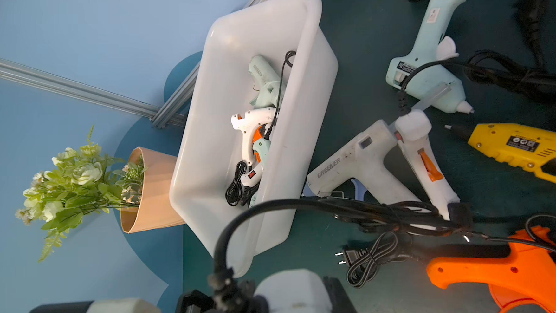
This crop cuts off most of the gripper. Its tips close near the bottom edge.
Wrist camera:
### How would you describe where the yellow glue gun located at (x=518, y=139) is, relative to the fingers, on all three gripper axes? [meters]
right 0.227, up 0.023, forward 0.135

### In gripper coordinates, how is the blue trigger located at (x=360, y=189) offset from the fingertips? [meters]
right 0.112, down 0.068, forward 0.203

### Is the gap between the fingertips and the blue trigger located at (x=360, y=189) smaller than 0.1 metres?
No

